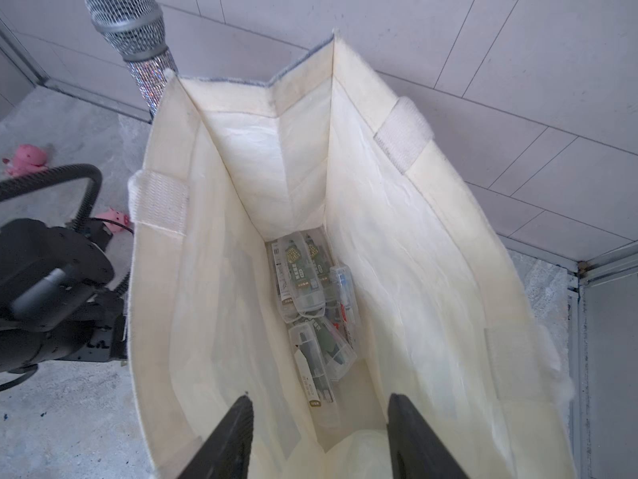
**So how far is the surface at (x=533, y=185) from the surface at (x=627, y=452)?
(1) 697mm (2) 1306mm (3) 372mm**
(3)

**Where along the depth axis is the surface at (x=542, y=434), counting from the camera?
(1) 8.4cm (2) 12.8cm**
(2)

